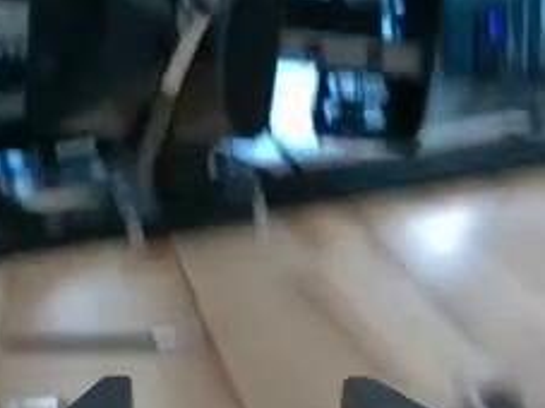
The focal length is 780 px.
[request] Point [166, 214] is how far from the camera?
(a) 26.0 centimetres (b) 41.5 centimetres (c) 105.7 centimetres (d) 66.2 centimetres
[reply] d
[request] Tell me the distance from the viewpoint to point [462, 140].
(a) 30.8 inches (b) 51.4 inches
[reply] a
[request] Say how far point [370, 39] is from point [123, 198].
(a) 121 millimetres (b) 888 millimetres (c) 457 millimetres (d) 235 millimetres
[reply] c
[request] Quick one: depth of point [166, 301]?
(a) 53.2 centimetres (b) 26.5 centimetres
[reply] a
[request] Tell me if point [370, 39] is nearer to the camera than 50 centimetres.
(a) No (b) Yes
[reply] b
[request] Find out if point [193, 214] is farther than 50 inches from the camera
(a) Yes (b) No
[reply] b
